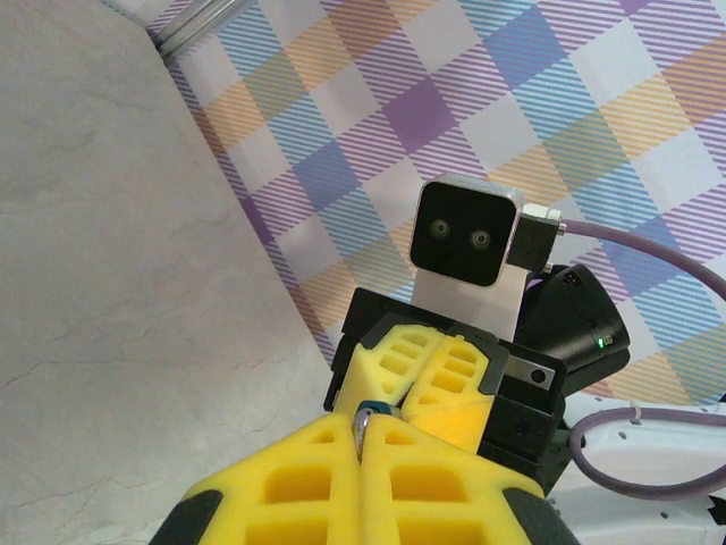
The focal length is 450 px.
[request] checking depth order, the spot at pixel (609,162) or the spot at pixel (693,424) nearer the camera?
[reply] The spot at pixel (693,424).
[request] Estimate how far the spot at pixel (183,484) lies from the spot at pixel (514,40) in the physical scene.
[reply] About 69.4 cm.
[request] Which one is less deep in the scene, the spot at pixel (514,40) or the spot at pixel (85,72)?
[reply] The spot at pixel (85,72).
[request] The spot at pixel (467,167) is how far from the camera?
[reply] About 68.1 cm.
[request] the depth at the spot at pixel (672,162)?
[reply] About 61.5 cm.
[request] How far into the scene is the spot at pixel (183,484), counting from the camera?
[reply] About 32.8 cm.
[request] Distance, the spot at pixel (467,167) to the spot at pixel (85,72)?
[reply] About 51.2 cm.
